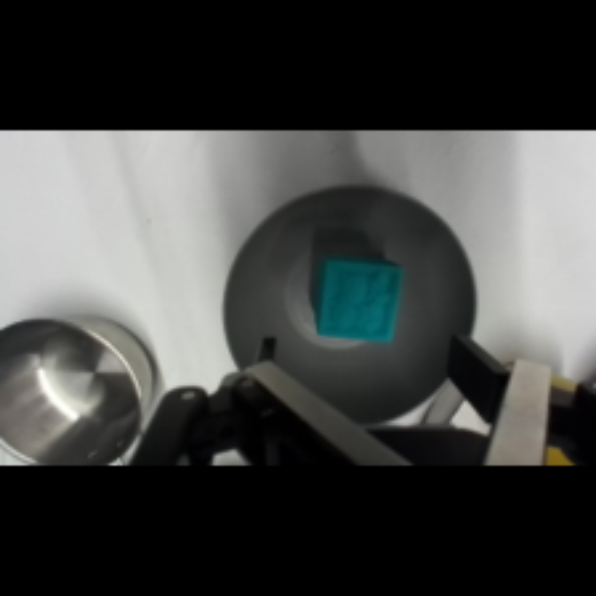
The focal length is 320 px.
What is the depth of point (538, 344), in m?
0.290
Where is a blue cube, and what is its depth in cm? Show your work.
Pixel: (357, 299)
Opposite edges: (318, 295), (397, 304)
Apparent size = √((397 − 318)² + (304 − 295)²) = 80 px
True size ≈ 5.4 cm
Depth = focal length × true size / apparent size = 320 × 5.4 / 80 = 21.6 cm
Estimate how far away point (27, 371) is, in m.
0.281
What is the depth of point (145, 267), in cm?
27.3
